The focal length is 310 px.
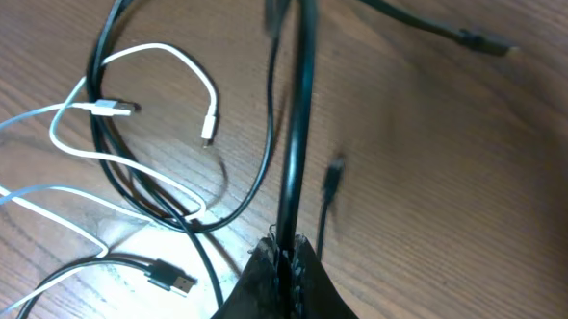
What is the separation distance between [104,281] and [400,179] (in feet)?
0.765

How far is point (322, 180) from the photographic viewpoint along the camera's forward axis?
0.231m

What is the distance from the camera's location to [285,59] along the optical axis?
234 millimetres

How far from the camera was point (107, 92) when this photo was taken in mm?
233

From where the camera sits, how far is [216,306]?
22.9 cm

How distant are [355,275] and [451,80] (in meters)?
0.162

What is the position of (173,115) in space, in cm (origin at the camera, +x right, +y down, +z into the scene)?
(-8.3, -3.3, 23.3)

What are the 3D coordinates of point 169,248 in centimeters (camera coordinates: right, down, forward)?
(-8.5, 6.6, 23.0)

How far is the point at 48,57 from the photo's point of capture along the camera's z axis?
0.766 ft

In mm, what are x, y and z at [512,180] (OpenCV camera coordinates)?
(169, 15, 232)

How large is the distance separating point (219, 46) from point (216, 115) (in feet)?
0.174

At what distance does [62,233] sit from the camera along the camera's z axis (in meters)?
0.230

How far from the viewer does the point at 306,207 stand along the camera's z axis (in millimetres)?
230

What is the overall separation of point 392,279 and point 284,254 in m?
0.173

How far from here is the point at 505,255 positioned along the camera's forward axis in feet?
0.754

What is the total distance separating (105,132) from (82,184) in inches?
1.74

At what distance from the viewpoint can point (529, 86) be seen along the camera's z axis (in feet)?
0.770

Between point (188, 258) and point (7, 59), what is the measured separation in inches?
8.17
